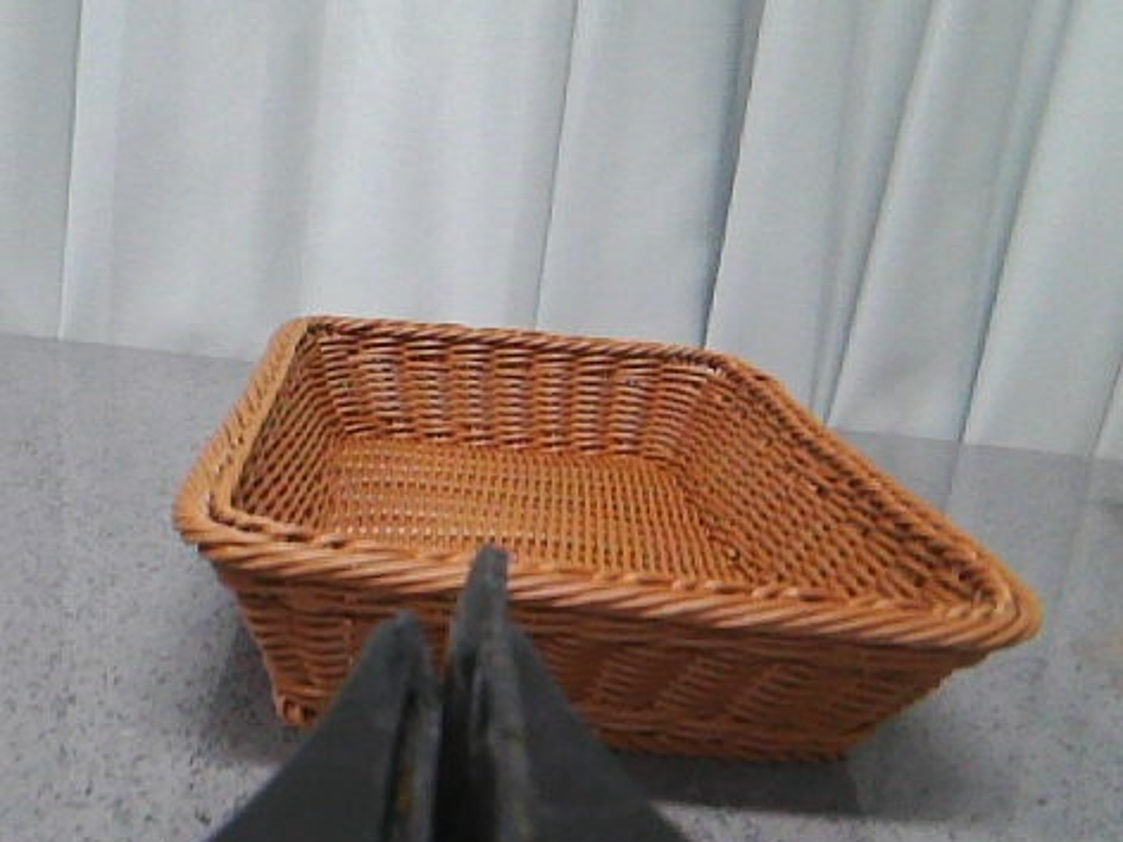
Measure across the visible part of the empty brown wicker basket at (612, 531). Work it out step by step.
Physical size ≈ 24.0 cm
Edges: (177, 509), (1014, 574)
Size in the image = sqrt((1014 - 177)^2 + (574 - 509)^2) = 840 px
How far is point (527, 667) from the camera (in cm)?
10.4
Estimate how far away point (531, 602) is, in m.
0.295
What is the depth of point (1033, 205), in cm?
77.1
